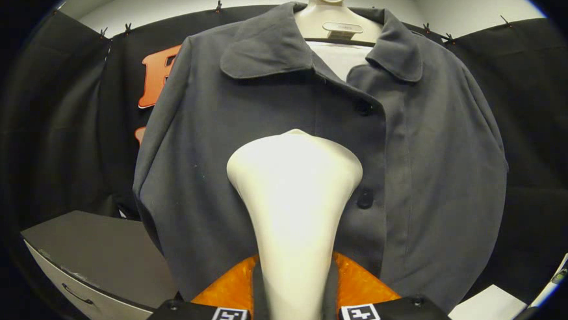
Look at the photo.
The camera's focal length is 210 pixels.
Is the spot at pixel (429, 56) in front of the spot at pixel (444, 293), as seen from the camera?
no

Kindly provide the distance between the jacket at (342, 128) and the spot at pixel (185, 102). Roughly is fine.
16 centimetres

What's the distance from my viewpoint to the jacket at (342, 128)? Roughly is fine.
19 centimetres

